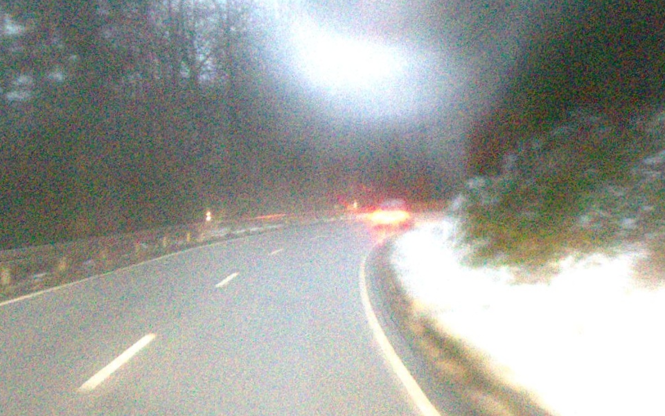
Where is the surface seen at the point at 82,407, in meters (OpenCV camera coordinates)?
(-2.00, 1.52, 8.89)

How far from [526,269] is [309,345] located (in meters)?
8.96

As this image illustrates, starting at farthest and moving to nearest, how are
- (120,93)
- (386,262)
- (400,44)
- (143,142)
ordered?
(143,142)
(120,93)
(400,44)
(386,262)

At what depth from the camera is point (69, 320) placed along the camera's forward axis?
15.6 m

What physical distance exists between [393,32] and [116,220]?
481 inches

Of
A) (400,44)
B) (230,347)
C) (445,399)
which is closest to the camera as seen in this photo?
(445,399)

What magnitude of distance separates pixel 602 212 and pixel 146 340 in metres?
8.67

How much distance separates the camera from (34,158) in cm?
3800

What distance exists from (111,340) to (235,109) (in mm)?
53548

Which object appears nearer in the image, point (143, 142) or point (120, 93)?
point (120, 93)

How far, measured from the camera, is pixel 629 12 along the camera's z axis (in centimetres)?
1971

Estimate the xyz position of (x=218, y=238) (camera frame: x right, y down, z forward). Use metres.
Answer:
(-4.54, 1.14, 44.28)

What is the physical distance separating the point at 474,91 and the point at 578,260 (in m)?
23.0

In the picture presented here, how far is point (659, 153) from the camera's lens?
18045 mm

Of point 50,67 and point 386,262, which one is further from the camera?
point 50,67

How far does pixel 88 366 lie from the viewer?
440 inches

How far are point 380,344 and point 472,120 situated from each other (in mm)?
34691

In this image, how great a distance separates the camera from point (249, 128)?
218 feet

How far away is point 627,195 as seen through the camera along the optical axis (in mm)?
17988

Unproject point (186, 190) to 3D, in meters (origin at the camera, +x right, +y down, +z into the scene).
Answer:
(-7.17, -0.81, 54.56)

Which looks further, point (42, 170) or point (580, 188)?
point (42, 170)

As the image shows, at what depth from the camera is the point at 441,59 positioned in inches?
1761

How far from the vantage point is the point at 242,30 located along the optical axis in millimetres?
59103
